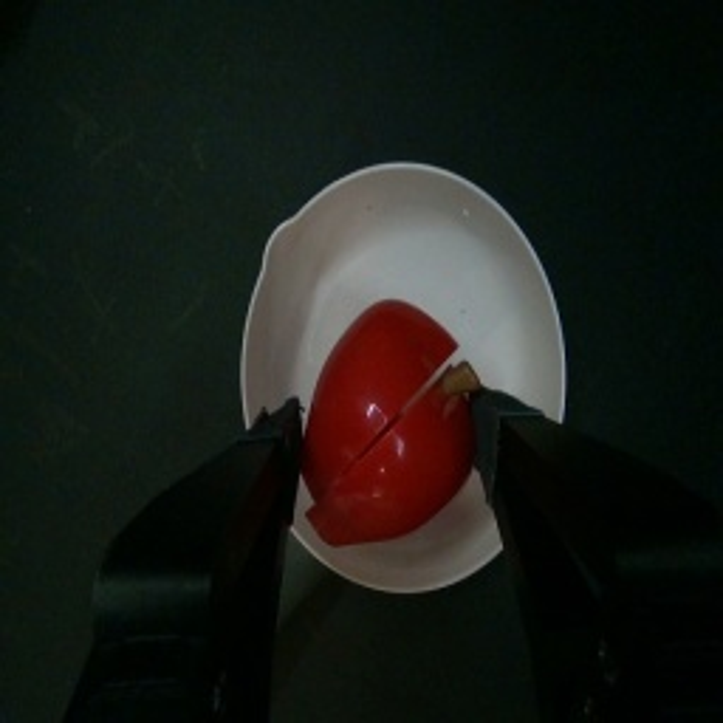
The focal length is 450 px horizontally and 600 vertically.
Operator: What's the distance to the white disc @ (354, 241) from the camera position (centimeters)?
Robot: Roughly 21.7 cm from the viewpoint.
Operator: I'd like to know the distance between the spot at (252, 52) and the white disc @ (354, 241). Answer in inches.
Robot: It comes to 3.8 in.
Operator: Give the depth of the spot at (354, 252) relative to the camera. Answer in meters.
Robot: About 0.219 m.
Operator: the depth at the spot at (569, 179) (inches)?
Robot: I'd say 8.8 in.
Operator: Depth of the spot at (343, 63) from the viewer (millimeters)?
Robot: Roughly 229 mm.
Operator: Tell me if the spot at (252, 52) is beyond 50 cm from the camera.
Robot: No
